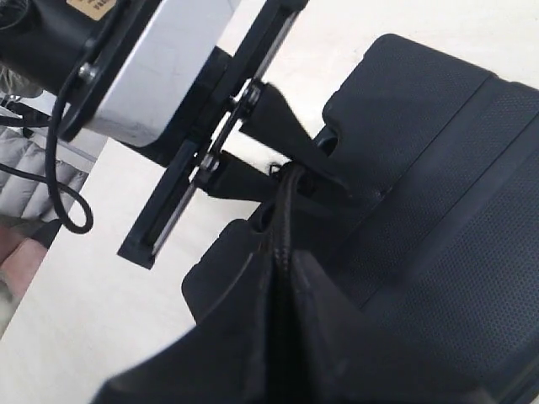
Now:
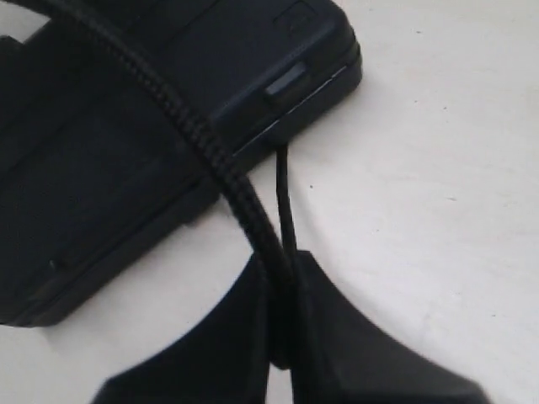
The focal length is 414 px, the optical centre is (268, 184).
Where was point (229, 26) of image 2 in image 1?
[527, 194]
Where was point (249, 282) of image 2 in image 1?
on the gripper
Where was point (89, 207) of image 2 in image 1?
out of view
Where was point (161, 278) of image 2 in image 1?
out of view
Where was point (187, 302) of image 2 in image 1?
out of view
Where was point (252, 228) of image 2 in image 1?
moved
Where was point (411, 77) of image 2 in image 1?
out of view
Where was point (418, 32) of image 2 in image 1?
out of view
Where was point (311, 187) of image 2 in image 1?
out of view
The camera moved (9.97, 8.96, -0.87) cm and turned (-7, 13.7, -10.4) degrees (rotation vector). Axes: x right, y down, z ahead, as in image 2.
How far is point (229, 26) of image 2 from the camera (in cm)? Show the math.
In image 1: (527, 194)
Lens distortion: small
Corrected for the turn = (527, 194) rotated by (7, -13.7, 10.4) degrees = (404, 178)
Parallax in x = 404 - 229 = 175 px
Pixels from centre = 404 - 268 = 136 px
Depth = (focal length × move right - pixels from centre × move ahead) / parallax = (414 × 9.97 - 136 × (-0.87)) / 175 = (4127.58 - (-118.32)) / 175 = 4245.9 / 175 = 24.3 cm
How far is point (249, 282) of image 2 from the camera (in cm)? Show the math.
In image 1: it moves with the camera, so can't triangulate
Depth ≈ 9.6 cm
